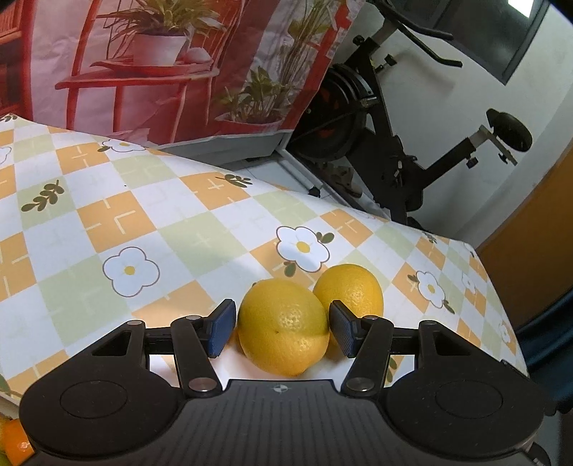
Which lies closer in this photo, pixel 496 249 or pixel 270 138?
pixel 496 249

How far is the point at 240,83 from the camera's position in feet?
2.463

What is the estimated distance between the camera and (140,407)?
0.154 ft

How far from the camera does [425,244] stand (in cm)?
37.4

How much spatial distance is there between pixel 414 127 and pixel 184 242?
4.300 feet

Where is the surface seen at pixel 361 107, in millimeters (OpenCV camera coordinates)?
(338, -561, 991)

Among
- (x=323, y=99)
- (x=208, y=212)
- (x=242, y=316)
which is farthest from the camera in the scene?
(x=323, y=99)

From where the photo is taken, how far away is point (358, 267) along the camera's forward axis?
0.631 feet

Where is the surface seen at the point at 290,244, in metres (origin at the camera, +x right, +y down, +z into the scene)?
(0.009, 0.003, 0.254)

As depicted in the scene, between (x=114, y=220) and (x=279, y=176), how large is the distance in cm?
106.4

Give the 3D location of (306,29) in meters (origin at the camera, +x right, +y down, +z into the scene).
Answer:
(0.088, -0.732, 0.708)

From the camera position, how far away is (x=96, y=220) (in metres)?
0.182

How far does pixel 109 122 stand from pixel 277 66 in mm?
578

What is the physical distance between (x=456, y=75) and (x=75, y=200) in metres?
1.438

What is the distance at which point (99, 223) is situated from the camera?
18.3 cm

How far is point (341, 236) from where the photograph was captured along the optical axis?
29.4cm

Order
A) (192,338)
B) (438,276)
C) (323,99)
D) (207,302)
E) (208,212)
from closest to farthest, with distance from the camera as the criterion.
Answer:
(192,338) → (207,302) → (208,212) → (438,276) → (323,99)

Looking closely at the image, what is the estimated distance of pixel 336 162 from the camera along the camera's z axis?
1234 millimetres

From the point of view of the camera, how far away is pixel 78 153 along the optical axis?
217mm

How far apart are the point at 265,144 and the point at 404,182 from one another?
2.013 ft

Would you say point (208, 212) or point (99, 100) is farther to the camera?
point (99, 100)

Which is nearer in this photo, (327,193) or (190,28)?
(190,28)

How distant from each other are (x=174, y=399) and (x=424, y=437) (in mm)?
57
